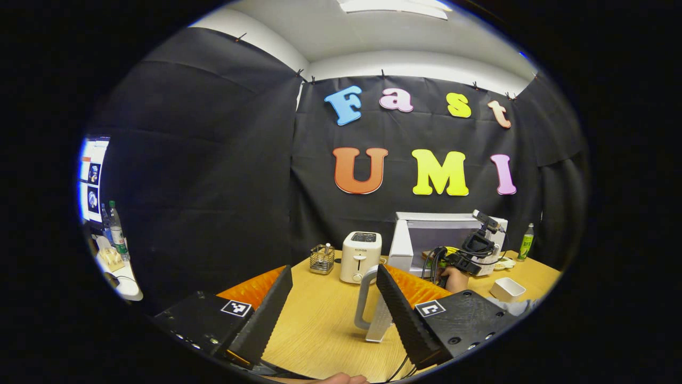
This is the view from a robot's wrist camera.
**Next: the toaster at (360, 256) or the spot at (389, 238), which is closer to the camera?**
The toaster at (360, 256) sits closer.

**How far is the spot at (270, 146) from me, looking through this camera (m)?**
Its depth is about 0.816 m.

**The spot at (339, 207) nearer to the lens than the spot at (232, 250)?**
no

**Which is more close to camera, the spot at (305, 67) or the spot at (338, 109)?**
That would be the spot at (338, 109).

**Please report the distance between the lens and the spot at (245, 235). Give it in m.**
The spot at (245, 235) sits about 0.703 m away.

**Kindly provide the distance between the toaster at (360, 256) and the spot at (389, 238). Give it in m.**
Straight line: 0.448 m.

